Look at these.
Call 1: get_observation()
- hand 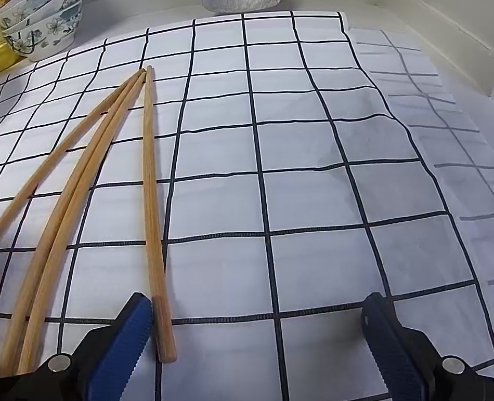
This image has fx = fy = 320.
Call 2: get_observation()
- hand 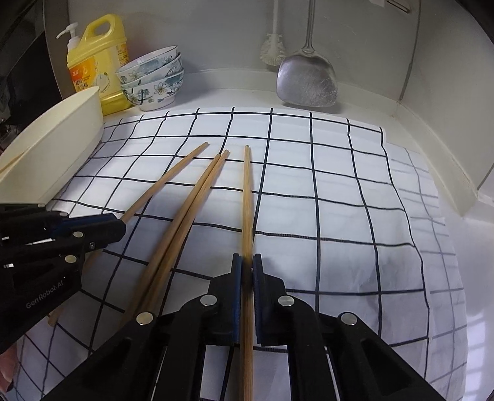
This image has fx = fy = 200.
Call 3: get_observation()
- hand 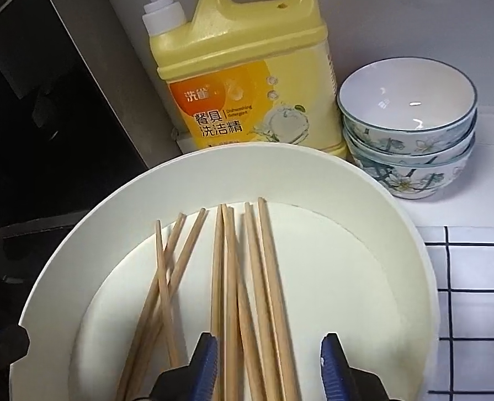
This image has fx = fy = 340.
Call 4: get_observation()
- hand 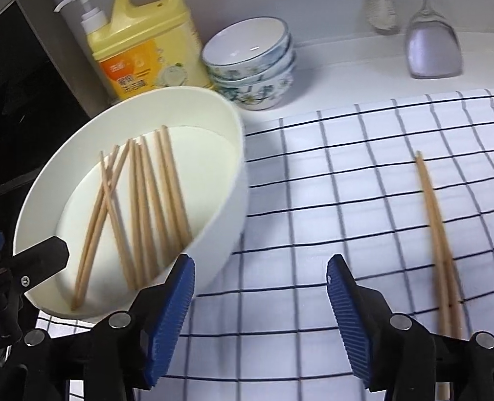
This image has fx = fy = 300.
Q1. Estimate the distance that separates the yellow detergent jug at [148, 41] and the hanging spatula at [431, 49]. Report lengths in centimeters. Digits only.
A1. 38

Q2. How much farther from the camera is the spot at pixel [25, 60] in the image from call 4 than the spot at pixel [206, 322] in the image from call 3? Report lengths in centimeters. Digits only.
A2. 9

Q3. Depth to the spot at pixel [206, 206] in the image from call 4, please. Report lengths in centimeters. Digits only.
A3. 29

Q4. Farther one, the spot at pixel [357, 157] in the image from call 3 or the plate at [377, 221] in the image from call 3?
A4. spot at pixel [357, 157] in the image from call 3

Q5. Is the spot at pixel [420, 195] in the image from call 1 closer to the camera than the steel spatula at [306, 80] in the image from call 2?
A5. Yes

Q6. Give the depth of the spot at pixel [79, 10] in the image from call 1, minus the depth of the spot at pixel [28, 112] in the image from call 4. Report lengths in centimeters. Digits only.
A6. -7

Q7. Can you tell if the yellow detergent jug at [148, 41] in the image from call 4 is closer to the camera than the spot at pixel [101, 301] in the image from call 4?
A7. No

